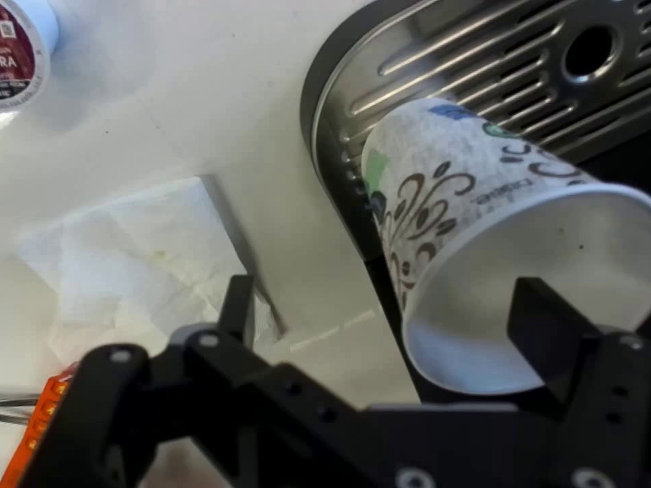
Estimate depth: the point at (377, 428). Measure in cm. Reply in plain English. 8.4cm from the camera.
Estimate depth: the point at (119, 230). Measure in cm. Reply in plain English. 29.0cm from the camera.
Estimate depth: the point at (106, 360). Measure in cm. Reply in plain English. 10.3cm from the camera.
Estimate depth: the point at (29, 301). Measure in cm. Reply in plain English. 31.1cm from the camera.
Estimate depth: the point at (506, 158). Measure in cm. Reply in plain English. 17.0cm from the camera.
